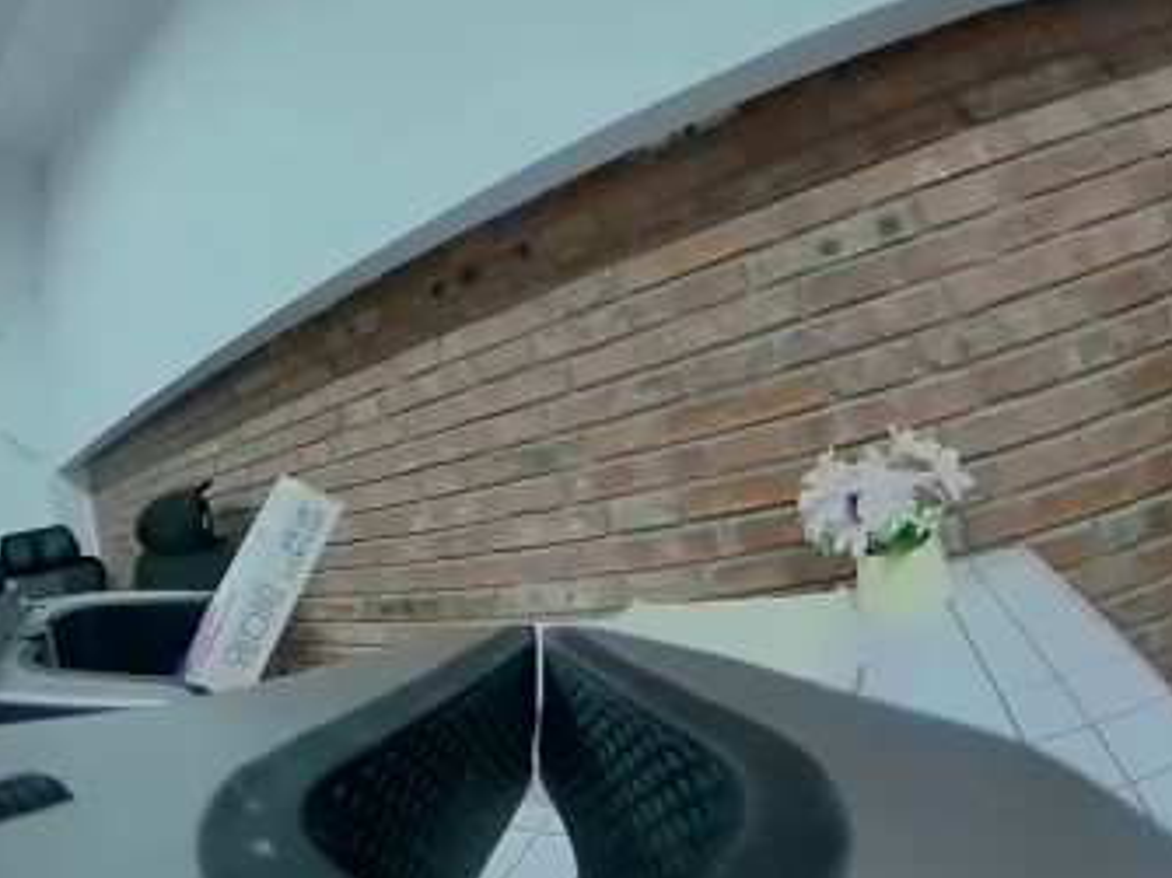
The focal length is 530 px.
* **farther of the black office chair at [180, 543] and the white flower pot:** black office chair
